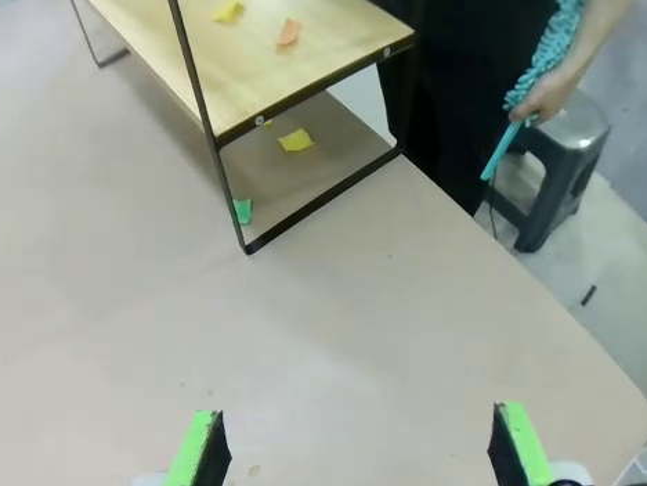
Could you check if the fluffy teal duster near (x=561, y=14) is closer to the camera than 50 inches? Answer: yes
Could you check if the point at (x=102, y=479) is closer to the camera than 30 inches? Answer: yes
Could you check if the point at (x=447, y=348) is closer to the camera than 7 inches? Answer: no
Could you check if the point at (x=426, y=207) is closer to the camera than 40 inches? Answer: yes
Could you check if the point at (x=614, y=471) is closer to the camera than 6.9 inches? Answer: no
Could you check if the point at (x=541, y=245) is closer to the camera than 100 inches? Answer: yes
